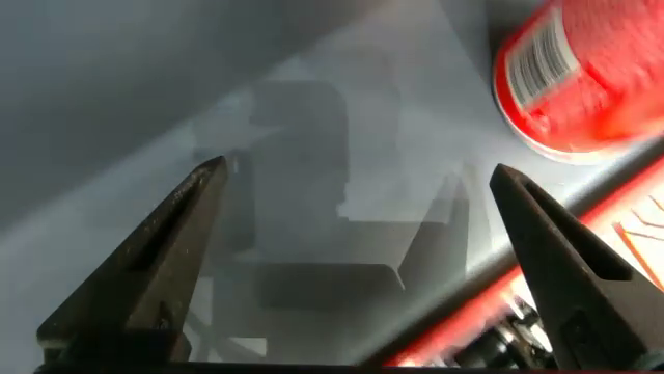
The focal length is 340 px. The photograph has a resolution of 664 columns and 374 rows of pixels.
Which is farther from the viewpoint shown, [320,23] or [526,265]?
[320,23]

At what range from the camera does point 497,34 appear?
6.23 inches

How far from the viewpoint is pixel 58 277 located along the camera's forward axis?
0.134 metres

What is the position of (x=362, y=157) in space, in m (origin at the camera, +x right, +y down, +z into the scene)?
(0.012, -0.014, 0.145)

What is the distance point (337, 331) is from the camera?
0.132 metres

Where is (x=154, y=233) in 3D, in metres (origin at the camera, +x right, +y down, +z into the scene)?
(-0.049, 0.011, 0.090)

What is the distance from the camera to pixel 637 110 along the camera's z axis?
0.375 ft

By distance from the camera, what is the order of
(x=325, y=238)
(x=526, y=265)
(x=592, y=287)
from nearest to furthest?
(x=592, y=287)
(x=526, y=265)
(x=325, y=238)

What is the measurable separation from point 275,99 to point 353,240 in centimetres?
7.0

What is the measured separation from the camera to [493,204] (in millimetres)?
143

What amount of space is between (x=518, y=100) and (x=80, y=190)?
188 mm

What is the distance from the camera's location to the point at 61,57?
0.498 ft

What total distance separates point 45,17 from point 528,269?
226mm

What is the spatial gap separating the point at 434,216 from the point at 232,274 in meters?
0.085

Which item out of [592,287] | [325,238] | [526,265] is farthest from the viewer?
[325,238]

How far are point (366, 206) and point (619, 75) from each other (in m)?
0.095

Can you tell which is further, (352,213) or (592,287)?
(352,213)

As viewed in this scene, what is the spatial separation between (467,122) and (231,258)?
0.116 metres

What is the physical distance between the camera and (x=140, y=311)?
0.237ft

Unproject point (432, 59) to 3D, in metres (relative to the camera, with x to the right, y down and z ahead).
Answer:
(0.044, -0.060, 0.155)

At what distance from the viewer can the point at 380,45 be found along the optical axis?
0.155m

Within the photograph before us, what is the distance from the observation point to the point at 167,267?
0.281 ft

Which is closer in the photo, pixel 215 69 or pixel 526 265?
pixel 526 265
